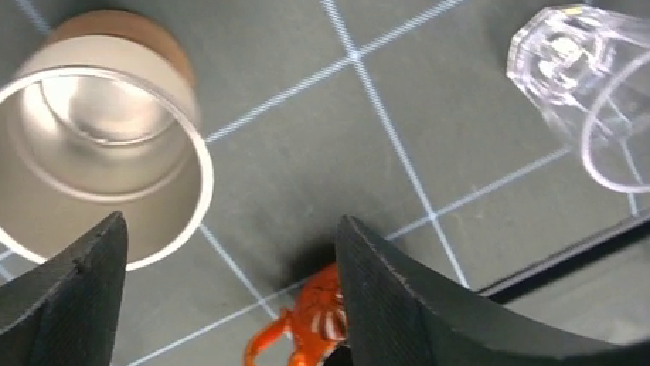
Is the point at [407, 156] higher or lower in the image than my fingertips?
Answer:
higher
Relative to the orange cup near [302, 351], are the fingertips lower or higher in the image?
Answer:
higher
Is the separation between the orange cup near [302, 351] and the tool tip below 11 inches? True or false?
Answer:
true
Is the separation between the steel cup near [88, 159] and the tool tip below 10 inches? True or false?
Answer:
true
